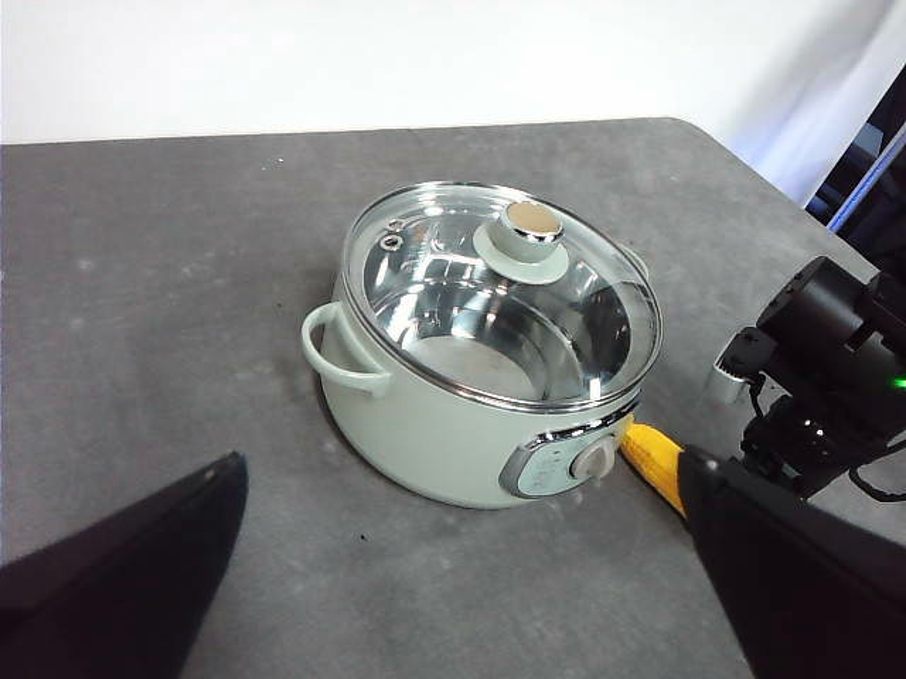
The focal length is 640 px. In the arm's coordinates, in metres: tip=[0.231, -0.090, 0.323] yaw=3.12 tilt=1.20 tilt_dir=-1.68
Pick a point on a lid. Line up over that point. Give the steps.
Lid: pixel (581, 317)
Where the gripper would land: below the image
Gap right in the image ≈ 0.150 m
Gap up in the image ≈ 0.332 m
Image right, in the arm's axes = (cos(yaw), sin(yaw)) = (cos(3.12), sin(3.12)) = (-1.000, 0.022)
Image up, in the arm's axes = (-sin(yaw), cos(yaw)) = (-0.022, -1.000)
Move = gap right * image right + gap up * image up = 0.150 * (-1.000, 0.022) + 0.332 * (-0.022, -1.000) = (-0.157, -0.329) m
New position = tip + move = (0.231, -0.090) + (-0.157, -0.329) = (0.074, -0.419) m
Length of the move = sqrt((-0.157)^2 + (-0.329)^2) = 0.365 m
Already lined up (within 0.02 m)? 0.365 >= 0.02, so no
